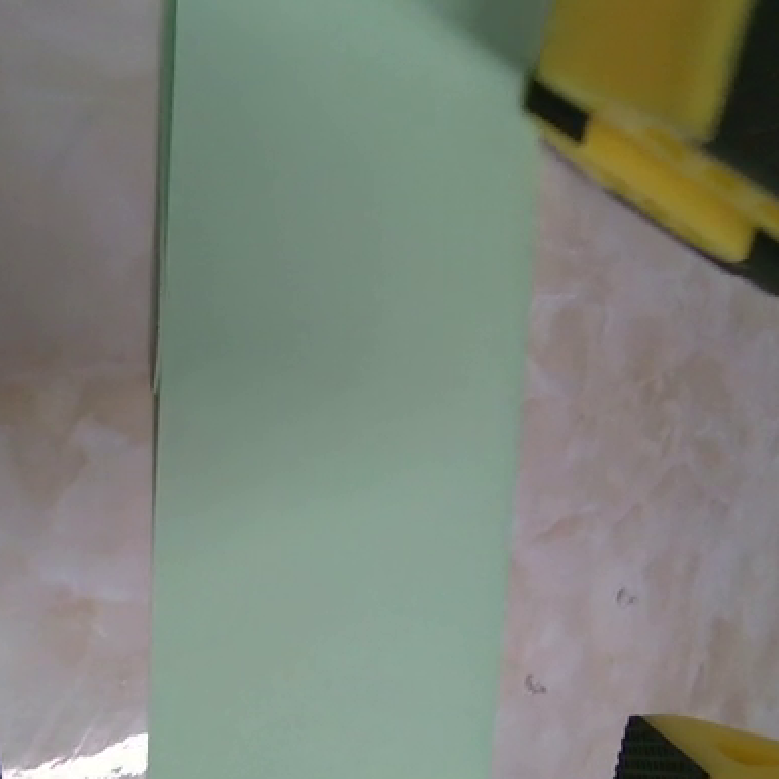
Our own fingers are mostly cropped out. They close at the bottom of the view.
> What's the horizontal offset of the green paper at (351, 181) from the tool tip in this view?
Something like 0.009 m to the right.
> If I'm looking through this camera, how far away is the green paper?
That's 0.168 m.
